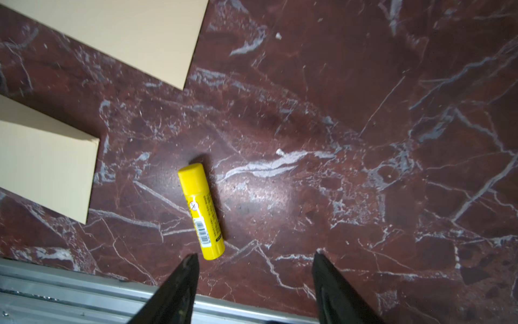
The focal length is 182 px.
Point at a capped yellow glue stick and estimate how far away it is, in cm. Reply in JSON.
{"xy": [201, 212], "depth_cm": 18.7}
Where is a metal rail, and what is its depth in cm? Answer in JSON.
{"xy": [83, 292], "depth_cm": 25.9}
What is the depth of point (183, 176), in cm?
18.2
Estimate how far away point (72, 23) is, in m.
0.18
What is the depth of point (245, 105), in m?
0.18
